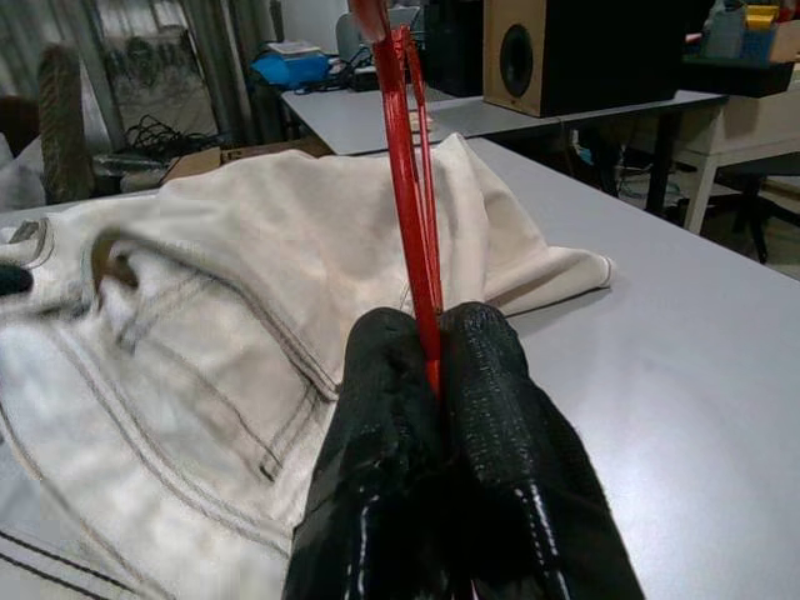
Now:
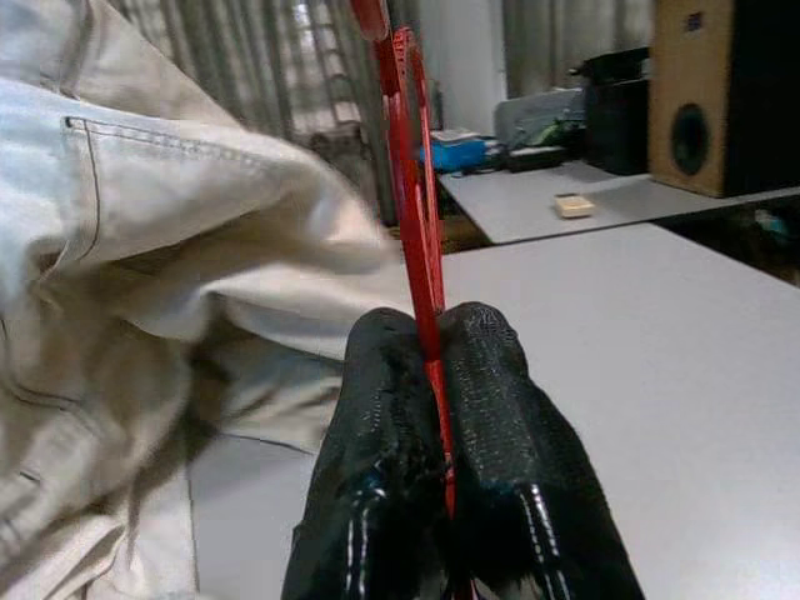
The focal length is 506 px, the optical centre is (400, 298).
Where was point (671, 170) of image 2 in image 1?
[501, 91]
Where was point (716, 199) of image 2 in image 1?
[537, 118]
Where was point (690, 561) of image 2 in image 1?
hidden
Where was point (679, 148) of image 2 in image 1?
[507, 69]
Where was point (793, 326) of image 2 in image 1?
[589, 218]
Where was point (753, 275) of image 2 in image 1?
[562, 180]
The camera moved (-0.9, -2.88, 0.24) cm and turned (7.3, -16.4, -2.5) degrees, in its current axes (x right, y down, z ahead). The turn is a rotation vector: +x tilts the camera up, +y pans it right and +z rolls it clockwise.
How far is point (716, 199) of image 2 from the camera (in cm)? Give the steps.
Same point in image 1: (537, 118)
Lens distortion: small
Corrected for the turn = (537, 118) rotated by (-7.3, 16.4, 2.5) degrees = (709, 180)
Parallax in y = 180 − 199 = -19 px
Pixels from centre = 180 − 298 = -118 px
Depth = (focal length × move down − pixels from centre × move ahead) ÷ parallax = (506 × (-2.88) − (-118) × 0.24) ÷ (-19) = (-1457.28 − (-28.32)) ÷ (-19) = -1428.96 ÷ (-19) = 75.2 cm
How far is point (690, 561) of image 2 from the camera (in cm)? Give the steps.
Same point in image 1: hidden, so can't triangulate
Depth by eye ≈ 21.8 cm
